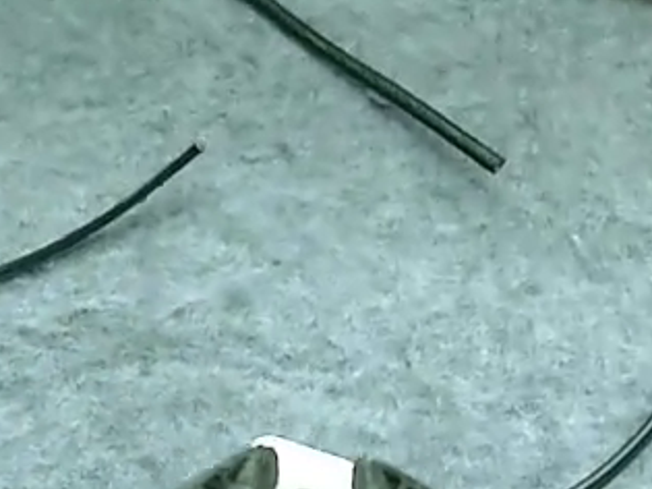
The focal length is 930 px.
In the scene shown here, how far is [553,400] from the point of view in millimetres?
240

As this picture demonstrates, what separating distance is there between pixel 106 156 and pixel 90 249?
1.22 inches

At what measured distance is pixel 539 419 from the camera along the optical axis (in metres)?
0.238

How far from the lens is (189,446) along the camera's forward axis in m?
0.247

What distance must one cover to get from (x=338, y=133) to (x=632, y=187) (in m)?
0.086

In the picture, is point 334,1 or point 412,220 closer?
point 412,220

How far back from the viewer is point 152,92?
0.295 meters

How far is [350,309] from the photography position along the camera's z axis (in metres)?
0.257

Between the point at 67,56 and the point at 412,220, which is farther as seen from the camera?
the point at 67,56

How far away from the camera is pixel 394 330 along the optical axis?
0.829 feet

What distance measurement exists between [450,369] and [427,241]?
0.038 meters

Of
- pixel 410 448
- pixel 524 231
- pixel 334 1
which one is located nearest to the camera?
pixel 410 448

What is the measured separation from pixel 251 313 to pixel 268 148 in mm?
53

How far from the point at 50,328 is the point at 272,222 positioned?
6.9 centimetres

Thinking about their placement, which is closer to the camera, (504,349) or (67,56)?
(504,349)

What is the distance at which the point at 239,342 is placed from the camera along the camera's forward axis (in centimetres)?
25.7

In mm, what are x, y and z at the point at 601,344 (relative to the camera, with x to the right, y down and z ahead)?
(73, 27, 244)

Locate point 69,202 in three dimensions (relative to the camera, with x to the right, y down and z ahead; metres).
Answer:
(-0.076, -0.012, 0.282)

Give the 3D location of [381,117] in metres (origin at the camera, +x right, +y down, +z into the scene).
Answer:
(0.017, -0.038, 0.281)

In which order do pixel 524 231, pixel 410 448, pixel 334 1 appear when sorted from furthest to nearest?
pixel 334 1 → pixel 524 231 → pixel 410 448

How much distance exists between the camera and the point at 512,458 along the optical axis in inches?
9.26

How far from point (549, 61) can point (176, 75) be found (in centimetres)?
11.4

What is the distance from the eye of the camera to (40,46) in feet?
1.007
